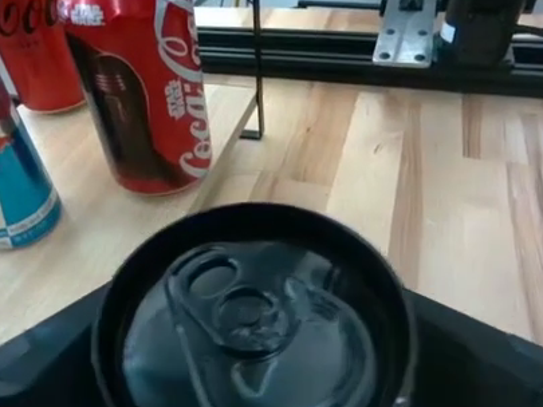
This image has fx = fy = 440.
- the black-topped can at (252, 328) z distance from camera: 3.2 in.
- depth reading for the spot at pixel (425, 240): 11.5 in.
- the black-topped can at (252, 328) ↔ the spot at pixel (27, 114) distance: 13.0 in.
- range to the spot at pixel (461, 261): 11.0 in.
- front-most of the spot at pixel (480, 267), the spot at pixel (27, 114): The spot at pixel (480, 267).
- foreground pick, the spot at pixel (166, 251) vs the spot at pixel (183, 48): The spot at pixel (166, 251).
